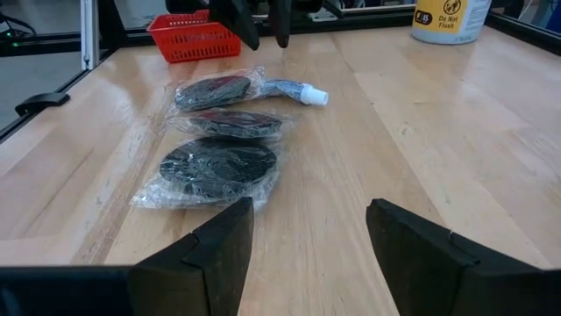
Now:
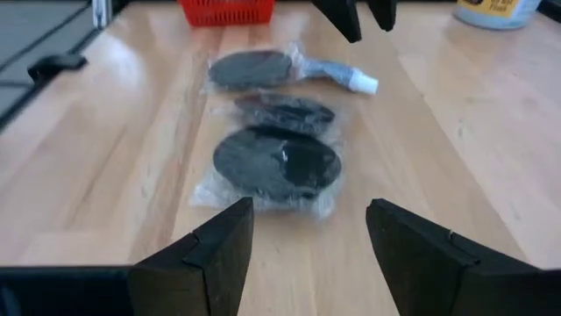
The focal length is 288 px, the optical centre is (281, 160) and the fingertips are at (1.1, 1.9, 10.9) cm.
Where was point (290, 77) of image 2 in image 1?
[247, 96]
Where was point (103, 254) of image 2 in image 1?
[50, 256]
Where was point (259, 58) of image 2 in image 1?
[221, 81]
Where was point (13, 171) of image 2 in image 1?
out of view
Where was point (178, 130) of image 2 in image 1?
[140, 147]
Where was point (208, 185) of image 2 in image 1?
[154, 190]
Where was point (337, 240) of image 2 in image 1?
[270, 228]
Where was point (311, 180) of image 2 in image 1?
[245, 178]
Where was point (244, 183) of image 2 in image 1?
[187, 185]
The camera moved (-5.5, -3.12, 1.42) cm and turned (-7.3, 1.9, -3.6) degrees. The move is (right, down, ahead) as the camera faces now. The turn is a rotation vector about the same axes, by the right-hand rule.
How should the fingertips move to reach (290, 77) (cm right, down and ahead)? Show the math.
Same point in image 1: (247, 96)
Lens distortion: small
With the camera's turn undone = (247, 96) rotated by (7.3, -1.9, 3.6) degrees = (241, 53)
Disparity in x = 241 - 290 = -49 px
Pixels from centre = 241 - 281 = -40 px
Depth = (focal length · move right - pixels from centre · move ahead) / disparity = (288 · (-5.5) - (-40) · 1.42) / (-49) = (-1584 - (-56.8)) / (-49) = -1527.2 / (-49) = 31.2 cm
Right of the camera = (x - centre x) · depth / focal length = (290 - 281) · 31.2 / 288 = 1.0 cm
Down from the camera = (y - centre y) · depth / focal length = (77 - 160) · 31.2 / 288 = -9.0 cm
Offset = (right, down, depth) - fingertips = (1.0, -9.0, 31.2) - (1.1, 1.9, 10.9) = (-0.1, -10.9, 20.3) cm
Is that point where the fingertips would close? no
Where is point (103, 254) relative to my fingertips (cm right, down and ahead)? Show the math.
Same point in image 1: (50, 256)
Lens distortion: small
With the camera's turn undone = (50, 256) rotated by (7.3, -1.9, 3.6) degrees = (37, 204)
Disparity in x = 37 - 103 = -66 px
Pixels from centre = 37 - 281 = -244 px
Depth = (focal length · move right - pixels from centre · move ahead) / disparity = (288 · (-5.5) - (-244) · 1.42) / (-66) = (-1584 - (-346.48)) / (-66) = -1237.52 / (-66) = 18.8 cm
Right of the camera = (x - centre x) · depth / focal length = (103 - 281) · 18.8 / 288 = -11.6 cm
Down from the camera = (y - centre y) · depth / focal length = (254 - 160) · 18.8 / 288 = 6.1 cm
Offset = (right, down, depth) - fingertips = (-11.6, 6.1, 18.8) - (1.1, 1.9, 10.9) = (-12.7, 4.2, 7.9) cm
Is that point where the fingertips would close? no
